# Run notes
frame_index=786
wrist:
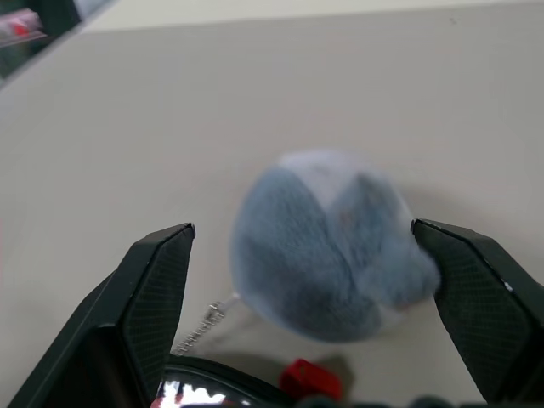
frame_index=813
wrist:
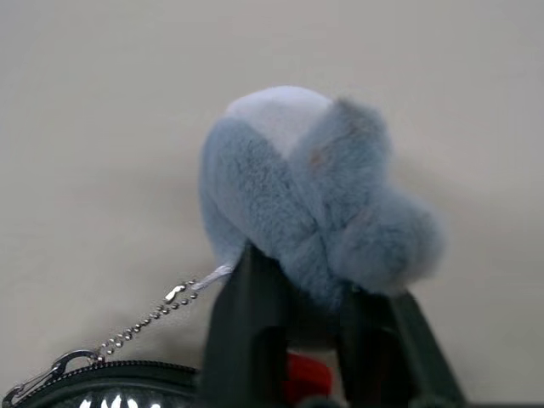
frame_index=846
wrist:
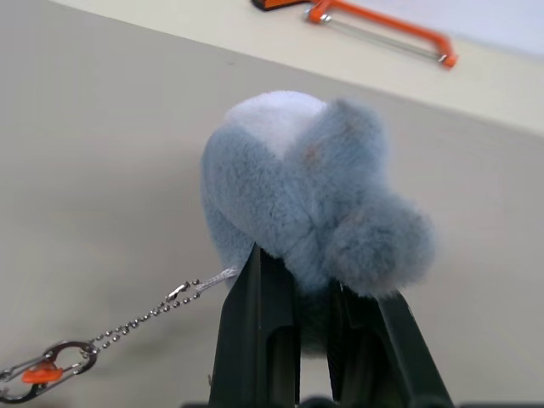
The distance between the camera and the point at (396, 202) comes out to six centimetres.
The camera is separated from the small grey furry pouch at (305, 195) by seven centimetres.
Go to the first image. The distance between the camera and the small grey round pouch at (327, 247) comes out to nine centimetres.
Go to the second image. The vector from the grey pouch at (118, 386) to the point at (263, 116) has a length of eleven centimetres.
